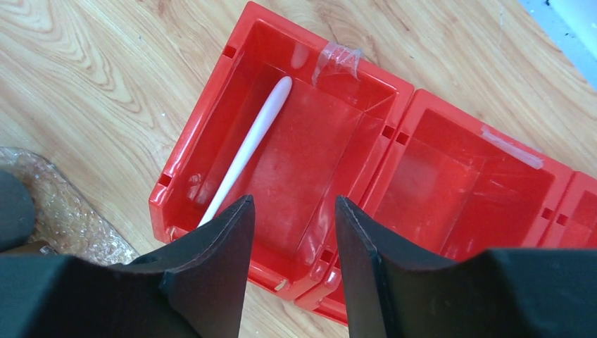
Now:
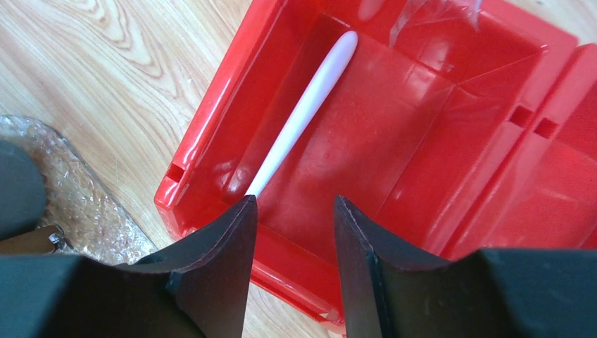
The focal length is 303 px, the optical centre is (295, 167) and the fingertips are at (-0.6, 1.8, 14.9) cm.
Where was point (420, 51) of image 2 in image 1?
[336, 90]
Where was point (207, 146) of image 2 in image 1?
[187, 160]
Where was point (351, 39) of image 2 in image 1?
[288, 82]
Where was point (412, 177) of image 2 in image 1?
[337, 180]
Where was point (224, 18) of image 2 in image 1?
[191, 67]
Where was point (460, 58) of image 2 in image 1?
[361, 95]
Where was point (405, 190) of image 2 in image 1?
[332, 191]
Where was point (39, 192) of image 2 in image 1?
[28, 211]
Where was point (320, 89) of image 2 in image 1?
[267, 117]
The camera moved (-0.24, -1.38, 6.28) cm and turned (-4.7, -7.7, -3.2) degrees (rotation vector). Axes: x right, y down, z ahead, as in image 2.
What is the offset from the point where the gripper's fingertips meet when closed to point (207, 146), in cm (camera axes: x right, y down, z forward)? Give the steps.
Match in image 1: (187, 160)
Lens distortion: small
With the camera's turn undone = (187, 160) rotated by (4.7, 7.7, 3.2) degrees = (232, 131)
Shift in x = 232 − 207 = 25 px
Pixels from centre = 232 − 295 = -63 px
Depth = (focal length × move right − pixels from centre × move ahead) / shift = (303 × (-0.24) − (-63) × 6.28) / 25 = (-72.72 − (-395.64)) / 25 = 322.92 / 25 = 12.9 cm
Right of the camera = (x − centre x) × depth / focal length = (207 − 295) × 12.9 / 303 = -3.7 cm
Down from the camera = (y − centre y) × depth / focal length = (146 − 167) × 12.9 / 303 = -0.9 cm
From the fingertips = (right, down, depth) − fingertips = (-3.7, -0.9, 12.9) − (-0.6, 1.8, 14.9) = (-3.1, -2.7, -2.0) cm
If I closed now, would that point be between the fingertips? no
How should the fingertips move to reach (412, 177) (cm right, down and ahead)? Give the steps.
Match in image 1: (337, 180)
Lens distortion: small
With the camera's turn undone = (337, 180) rotated by (4.7, 7.7, 3.2) degrees = (379, 159)
Shift in x = 379 − 412 = -33 px
Pixels from centre = 379 − 295 = 84 px
Depth = (focal length × move right − pixels from centre × move ahead) / shift = (303 × (-0.24) − 84 × 6.28) / (-33) = (-72.72 − 527.52) / (-33) = -600.24 / (-33) = 18.2 cm
Right of the camera = (x − centre x) × depth / focal length = (412 − 295) × 18.2 / 303 = 7.0 cm
Down from the camera = (y − centre y) × depth / focal length = (177 − 167) × 18.2 / 303 = 0.6 cm
From the fingertips = (right, down, depth) − fingertips = (7.0, 0.6, 18.2) − (-0.6, 1.8, 14.9) = (7.6, -1.2, 3.3) cm
If I closed now, would that point be between the fingertips? no
